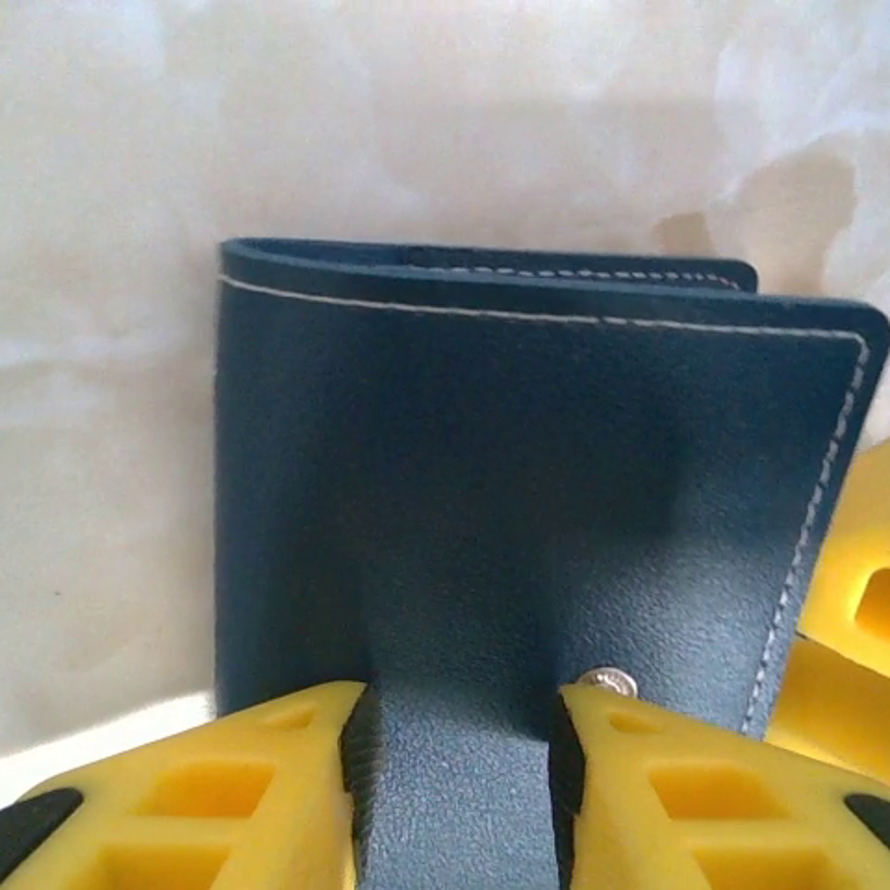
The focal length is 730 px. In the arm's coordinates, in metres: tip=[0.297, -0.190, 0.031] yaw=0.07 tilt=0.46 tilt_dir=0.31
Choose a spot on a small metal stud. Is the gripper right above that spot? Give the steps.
Small metal stud: pixel (614, 681)
Where the gripper would land: (461, 717)
Offset right in the picture ≈ 0.017 m
Offset up in the picture ≈ 0.006 m
Picture right, in the arm's axes = (cos(yaw), sin(yaw)) = (cos(0.07), sin(0.07)) = (0.998, 0.070)
Picture up, in the arm's axes = (-sin(yaw), cos(yaw)) = (-0.070, 0.998)
Move = offset right × picture right + offset up × picture up = 0.017 × (0.998, 0.070) + 0.006 × (-0.070, 0.998) = (0.017, 0.007) m
New position = tip + move = (0.297, -0.190) + (0.017, 0.007) = (0.314, -0.183) m
Distance to move = √(0.017² + 0.007²) = 0.018 m
Lined up (within 0.02 m)? 0.018 < 0.02, so yes
